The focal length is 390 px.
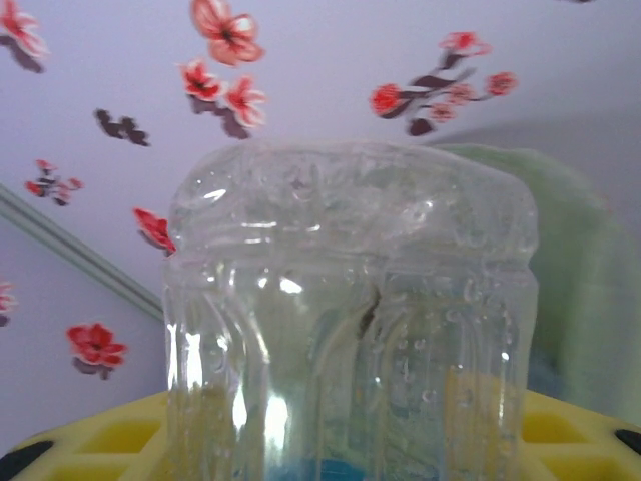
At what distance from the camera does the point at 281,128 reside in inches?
16.33

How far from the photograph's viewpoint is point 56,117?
482 millimetres

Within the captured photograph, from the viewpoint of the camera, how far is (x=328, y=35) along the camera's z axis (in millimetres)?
331

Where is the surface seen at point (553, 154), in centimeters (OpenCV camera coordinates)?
(21.5, -8.1, 36.1)

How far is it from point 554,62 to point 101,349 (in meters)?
0.80

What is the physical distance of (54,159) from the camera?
1.779 feet

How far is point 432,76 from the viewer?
0.34 m

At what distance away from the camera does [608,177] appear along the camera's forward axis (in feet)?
1.19

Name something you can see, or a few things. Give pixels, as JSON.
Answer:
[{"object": "clear plastic bottle", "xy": [351, 321]}]

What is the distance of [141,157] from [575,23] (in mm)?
474

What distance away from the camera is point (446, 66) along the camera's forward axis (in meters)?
0.33

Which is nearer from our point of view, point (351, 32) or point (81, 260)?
point (351, 32)

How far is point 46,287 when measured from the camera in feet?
2.18

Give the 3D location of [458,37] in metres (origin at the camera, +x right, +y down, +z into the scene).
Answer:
(0.108, -0.162, 0.308)

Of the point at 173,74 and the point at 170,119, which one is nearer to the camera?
the point at 173,74

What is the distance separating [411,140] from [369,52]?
0.313 ft

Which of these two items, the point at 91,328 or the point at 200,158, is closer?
the point at 200,158

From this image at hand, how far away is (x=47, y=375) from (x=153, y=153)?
43.9 centimetres
